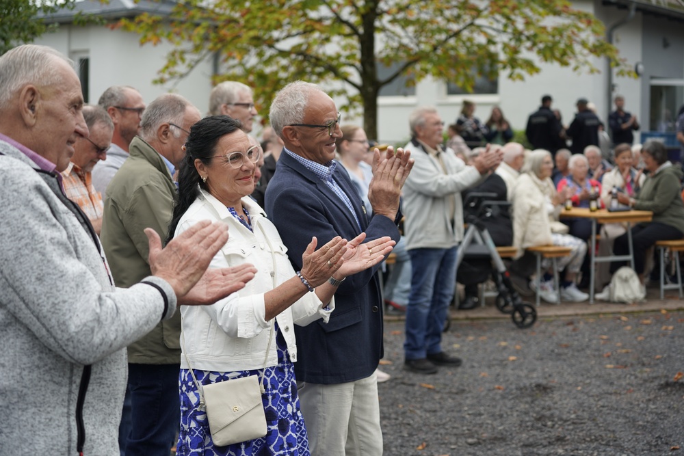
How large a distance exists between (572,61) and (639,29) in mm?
4856

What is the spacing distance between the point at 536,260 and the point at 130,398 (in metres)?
7.25

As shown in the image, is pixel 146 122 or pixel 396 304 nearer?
pixel 146 122

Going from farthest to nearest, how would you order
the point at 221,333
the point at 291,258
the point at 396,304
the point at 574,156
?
1. the point at 574,156
2. the point at 396,304
3. the point at 291,258
4. the point at 221,333

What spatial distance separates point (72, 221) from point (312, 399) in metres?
1.70

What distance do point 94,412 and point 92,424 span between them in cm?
3

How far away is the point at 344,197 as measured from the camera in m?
3.64

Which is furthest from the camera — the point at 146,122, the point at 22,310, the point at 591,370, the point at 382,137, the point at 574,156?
the point at 382,137

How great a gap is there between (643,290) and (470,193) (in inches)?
111

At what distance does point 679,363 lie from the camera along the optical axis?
720cm

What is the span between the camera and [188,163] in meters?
3.11

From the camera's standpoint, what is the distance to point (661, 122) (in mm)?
23281

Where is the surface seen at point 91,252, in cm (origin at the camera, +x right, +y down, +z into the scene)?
(-66, 6, 207)

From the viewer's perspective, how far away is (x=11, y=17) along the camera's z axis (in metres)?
5.54

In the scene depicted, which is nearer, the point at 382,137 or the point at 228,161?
the point at 228,161

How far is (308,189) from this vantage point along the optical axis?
3.43m

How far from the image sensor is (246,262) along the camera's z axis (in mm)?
2908

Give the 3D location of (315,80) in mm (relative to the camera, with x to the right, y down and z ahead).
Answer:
(-466, -2612, 13945)

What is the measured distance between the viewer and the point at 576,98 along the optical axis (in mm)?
20781

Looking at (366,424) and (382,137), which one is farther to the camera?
(382,137)

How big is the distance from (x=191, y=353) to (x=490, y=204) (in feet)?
24.1

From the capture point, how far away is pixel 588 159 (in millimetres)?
13031

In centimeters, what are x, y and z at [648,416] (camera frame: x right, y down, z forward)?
(221, 136, 571)
